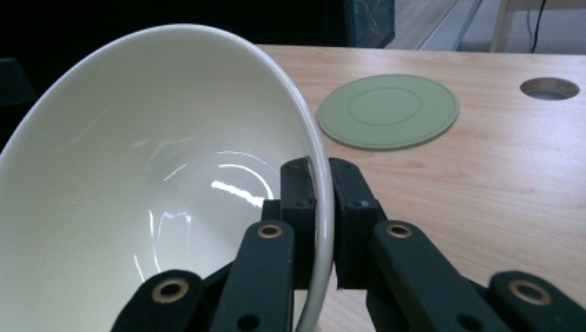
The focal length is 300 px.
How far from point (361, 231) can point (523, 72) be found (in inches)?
15.89

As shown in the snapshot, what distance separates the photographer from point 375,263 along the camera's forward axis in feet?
0.227

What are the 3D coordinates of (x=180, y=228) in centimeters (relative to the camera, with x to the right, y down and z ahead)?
(-5.2, 3.0, 14.0)

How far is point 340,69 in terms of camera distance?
467 mm

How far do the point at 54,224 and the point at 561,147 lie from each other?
36.4cm

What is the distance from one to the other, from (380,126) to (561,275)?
0.197 m

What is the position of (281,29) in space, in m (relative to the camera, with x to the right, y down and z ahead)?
(-0.055, -0.674, 1.486)

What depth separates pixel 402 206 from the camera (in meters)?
0.251

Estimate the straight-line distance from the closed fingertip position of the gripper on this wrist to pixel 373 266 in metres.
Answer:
0.047

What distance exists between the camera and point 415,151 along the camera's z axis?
296mm

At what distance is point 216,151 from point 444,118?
26.9 centimetres

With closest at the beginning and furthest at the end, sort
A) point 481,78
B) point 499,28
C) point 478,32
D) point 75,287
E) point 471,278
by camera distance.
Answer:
1. point 75,287
2. point 471,278
3. point 481,78
4. point 499,28
5. point 478,32

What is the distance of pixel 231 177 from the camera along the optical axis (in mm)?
135

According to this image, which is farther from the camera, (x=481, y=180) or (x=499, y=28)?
(x=499, y=28)

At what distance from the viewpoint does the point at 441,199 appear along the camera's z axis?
24.8 centimetres

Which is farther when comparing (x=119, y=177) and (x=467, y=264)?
(x=467, y=264)

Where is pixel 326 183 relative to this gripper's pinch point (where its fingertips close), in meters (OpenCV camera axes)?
(0.000, -0.002, -0.038)

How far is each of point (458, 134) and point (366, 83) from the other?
0.149 metres

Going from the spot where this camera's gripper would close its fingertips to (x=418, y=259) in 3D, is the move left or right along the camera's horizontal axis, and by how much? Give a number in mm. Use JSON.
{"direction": "right", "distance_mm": 16}

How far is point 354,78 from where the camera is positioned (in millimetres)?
437

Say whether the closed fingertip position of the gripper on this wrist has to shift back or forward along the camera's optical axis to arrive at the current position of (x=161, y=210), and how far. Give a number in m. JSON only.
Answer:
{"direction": "forward", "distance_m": 0.030}

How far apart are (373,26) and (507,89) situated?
155.5cm

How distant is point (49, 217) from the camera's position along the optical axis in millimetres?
126

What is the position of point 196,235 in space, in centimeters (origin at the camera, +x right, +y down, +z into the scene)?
(-4.4, 3.2, 13.9)

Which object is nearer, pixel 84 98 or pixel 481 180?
pixel 84 98

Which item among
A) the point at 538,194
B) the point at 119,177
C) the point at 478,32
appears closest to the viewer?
the point at 119,177

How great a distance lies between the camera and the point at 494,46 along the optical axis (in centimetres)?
135.6
